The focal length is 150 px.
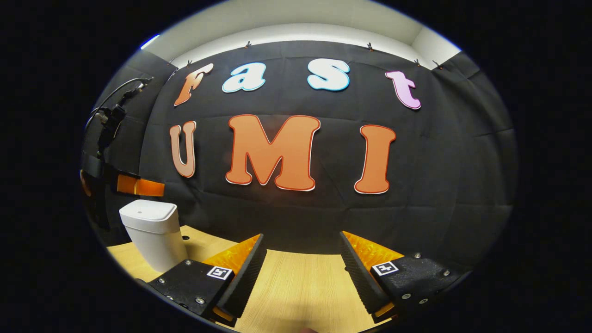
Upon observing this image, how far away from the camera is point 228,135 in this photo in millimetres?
552

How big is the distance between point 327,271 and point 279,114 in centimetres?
72.4

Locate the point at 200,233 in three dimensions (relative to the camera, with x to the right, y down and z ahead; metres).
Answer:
(-0.516, 0.392, 0.623)

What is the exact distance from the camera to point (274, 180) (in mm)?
532

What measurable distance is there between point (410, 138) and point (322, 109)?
0.402m

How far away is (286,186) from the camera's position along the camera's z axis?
0.526 metres

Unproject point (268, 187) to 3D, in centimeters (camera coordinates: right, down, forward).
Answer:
(-9.9, 7.1, 53.9)

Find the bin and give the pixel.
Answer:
(152, 231)

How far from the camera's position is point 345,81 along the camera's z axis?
1.658ft

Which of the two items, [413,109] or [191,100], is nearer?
[413,109]

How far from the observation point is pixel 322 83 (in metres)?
0.517

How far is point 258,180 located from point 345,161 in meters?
0.325

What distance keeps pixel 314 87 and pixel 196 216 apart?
89.1 centimetres

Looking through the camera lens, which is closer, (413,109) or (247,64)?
(413,109)

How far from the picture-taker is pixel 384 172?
0.491m

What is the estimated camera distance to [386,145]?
1.599ft

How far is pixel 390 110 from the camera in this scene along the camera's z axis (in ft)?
1.584
